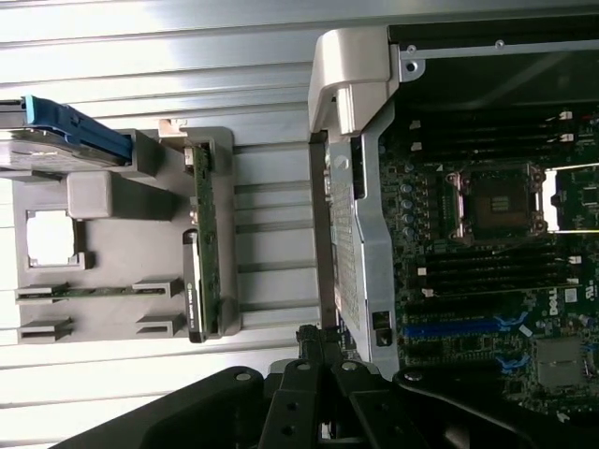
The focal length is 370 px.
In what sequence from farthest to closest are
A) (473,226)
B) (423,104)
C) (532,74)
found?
(473,226), (423,104), (532,74)

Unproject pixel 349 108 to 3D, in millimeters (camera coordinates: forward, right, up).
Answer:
(208, 29, 68)

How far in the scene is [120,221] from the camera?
1.196 ft

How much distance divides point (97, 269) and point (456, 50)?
359 millimetres

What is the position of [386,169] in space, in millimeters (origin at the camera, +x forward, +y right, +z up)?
(352, 84, 57)

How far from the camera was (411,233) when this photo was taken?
34.8cm

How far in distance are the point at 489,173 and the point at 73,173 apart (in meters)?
0.348

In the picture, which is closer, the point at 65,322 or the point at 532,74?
the point at 532,74

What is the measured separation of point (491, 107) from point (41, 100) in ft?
1.182

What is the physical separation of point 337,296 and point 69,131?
0.246 metres

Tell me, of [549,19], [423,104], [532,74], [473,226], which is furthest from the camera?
[473,226]

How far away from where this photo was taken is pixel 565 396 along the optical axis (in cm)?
36.2

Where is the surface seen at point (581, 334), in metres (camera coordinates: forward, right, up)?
(0.360, 0.280, -0.104)

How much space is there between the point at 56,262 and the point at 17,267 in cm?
4.9

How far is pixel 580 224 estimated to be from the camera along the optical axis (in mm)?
358

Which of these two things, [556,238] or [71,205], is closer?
[71,205]

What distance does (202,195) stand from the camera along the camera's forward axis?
0.297 meters

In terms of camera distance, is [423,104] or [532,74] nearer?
[532,74]

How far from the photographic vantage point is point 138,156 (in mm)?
327

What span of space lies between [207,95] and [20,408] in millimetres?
374

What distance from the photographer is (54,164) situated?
299 millimetres

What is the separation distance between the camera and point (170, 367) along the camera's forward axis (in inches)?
14.70

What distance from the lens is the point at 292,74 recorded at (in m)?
0.367
